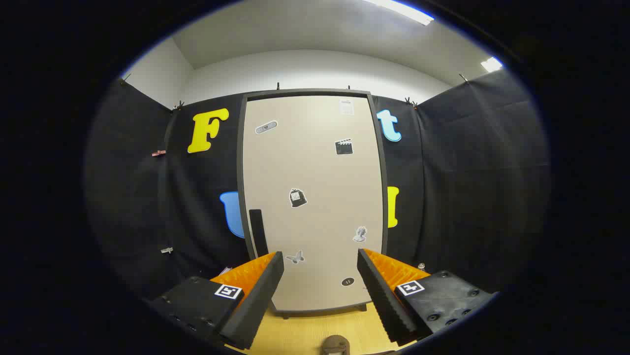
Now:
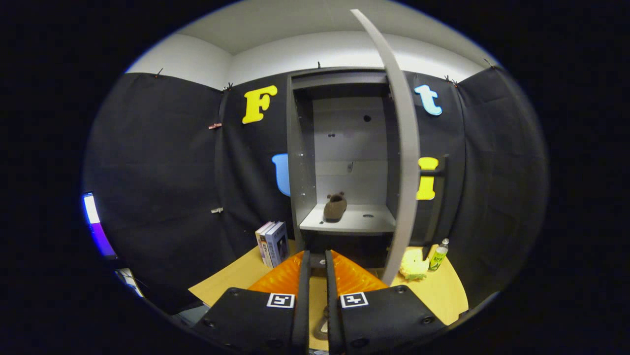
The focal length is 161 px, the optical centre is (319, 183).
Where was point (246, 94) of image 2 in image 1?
[195, 117]
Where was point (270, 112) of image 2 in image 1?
[219, 140]
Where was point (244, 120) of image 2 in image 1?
[189, 149]
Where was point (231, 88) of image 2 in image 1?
[181, 107]
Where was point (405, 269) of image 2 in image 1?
hidden
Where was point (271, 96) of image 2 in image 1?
[222, 121]
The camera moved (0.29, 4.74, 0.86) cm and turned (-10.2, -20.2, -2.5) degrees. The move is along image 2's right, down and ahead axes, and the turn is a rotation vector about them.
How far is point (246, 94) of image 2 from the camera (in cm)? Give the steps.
Same point in image 1: (195, 117)
Lens distortion: too large to triangulate
Depth ≈ 84.7 cm
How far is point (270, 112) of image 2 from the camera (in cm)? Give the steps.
Same point in image 1: (219, 140)
Lens distortion: too large to triangulate
Depth ≈ 84.8 cm
